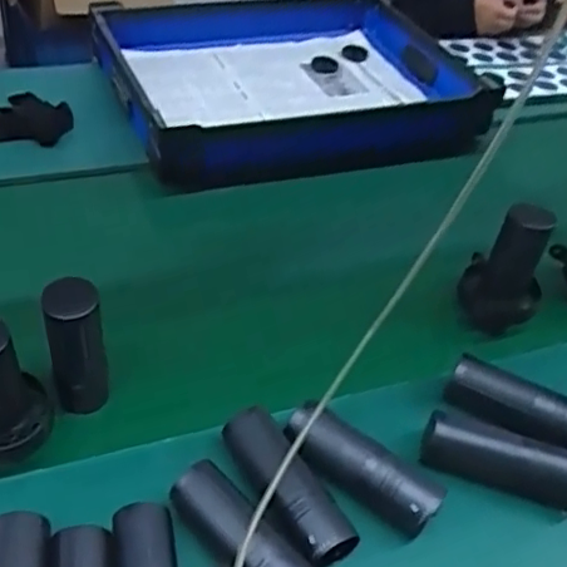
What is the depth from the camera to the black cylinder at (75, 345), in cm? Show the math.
Edge pixels: (67, 276), (84, 413)
Actual span across the view ≈ 13.9 cm
Span in the image = √((84 − 67)² + (413 − 276)²) = 138 px
Focal length ≈ 700 px
Depth = focal length × actual span / span in the image = 700 × 13.9 / 138 = 70.5 cm
